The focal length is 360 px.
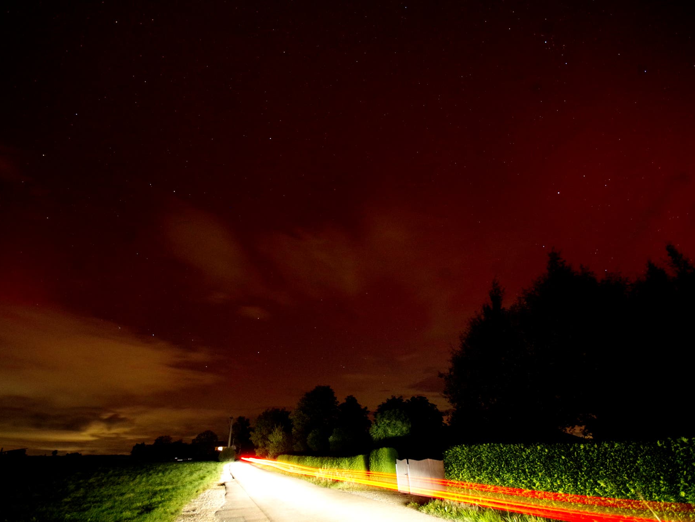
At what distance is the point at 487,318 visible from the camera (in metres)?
24.6

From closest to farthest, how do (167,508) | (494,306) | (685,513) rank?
(685,513)
(167,508)
(494,306)

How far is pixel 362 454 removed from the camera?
22629mm

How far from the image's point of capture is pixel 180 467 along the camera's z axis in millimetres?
40128

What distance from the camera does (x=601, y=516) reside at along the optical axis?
30.8 ft

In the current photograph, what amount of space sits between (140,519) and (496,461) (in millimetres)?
12444

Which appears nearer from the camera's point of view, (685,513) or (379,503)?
(685,513)

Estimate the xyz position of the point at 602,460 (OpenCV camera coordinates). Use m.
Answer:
(7.01, 5.54, 10.19)

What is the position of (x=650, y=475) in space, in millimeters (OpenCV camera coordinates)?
(7412, 5290, 9103)

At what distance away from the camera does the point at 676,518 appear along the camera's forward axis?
27.4 ft

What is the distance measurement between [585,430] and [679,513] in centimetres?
1173

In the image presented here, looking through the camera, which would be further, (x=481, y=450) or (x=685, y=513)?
(x=481, y=450)

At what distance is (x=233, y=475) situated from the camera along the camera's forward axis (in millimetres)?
31937

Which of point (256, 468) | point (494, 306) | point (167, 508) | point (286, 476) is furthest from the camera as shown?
point (256, 468)

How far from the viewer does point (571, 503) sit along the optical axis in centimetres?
1062

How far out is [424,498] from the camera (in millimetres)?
14524

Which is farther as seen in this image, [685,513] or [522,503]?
[522,503]

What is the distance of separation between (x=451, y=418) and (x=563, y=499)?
14.8 metres

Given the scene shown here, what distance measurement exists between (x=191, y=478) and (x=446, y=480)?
1980 centimetres

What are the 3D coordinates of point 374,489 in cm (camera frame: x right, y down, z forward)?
(133, 1156, 1802)

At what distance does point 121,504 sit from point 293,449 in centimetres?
5025

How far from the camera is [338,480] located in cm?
2120

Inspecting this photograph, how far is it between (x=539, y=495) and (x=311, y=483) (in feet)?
52.8
